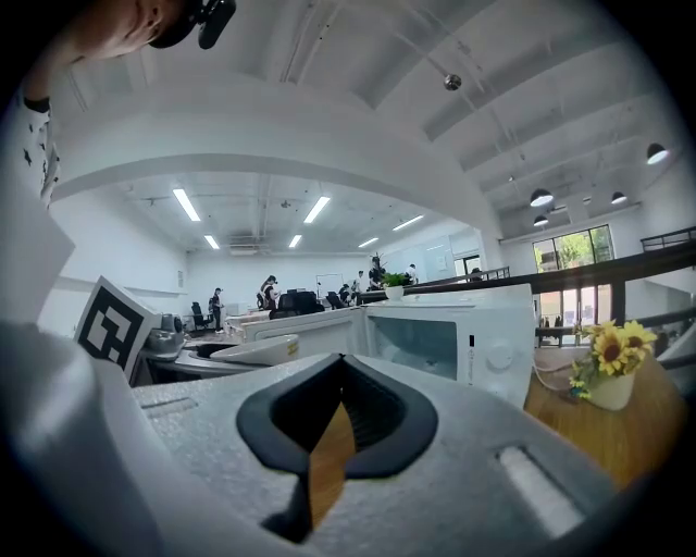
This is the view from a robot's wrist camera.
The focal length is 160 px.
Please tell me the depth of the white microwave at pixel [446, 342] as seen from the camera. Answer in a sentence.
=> The white microwave at pixel [446, 342] lies at roughly 1.6 ft from the camera.
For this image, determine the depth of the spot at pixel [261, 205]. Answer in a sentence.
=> The depth at the spot at pixel [261, 205] is 11.4 ft.
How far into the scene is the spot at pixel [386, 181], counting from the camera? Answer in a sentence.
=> The image puts the spot at pixel [386, 181] at a depth of 5.4 ft.
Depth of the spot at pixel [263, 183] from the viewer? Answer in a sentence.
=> The spot at pixel [263, 183] appears at a camera distance of 9.3 ft.
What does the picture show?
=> A fisheye view past a gripper's black fingers shows an open white microwave, a pot of yellow flowers on a wooden surface, and people in a large white room behind.
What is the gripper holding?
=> Nothing
